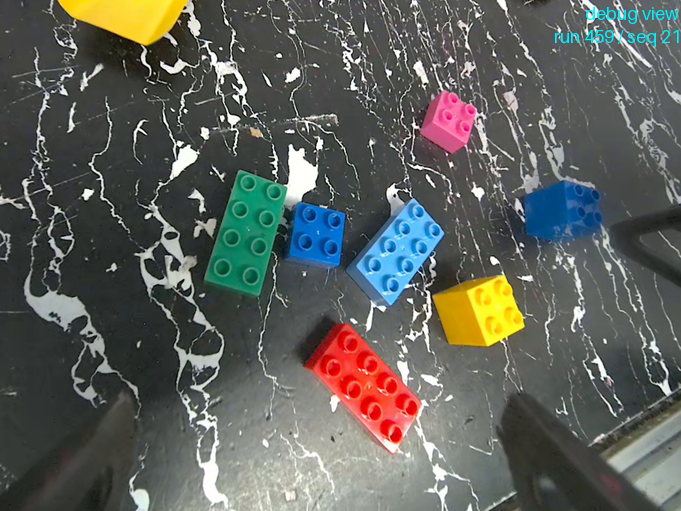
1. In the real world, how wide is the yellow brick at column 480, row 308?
4.8 centimetres
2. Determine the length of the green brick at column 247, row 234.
6.3 centimetres
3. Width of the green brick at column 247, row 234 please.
3.2 centimetres
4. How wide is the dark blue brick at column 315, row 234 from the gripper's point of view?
3.3 centimetres
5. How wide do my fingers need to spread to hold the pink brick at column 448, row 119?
3.6 centimetres
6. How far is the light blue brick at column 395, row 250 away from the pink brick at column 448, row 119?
10.9 centimetres
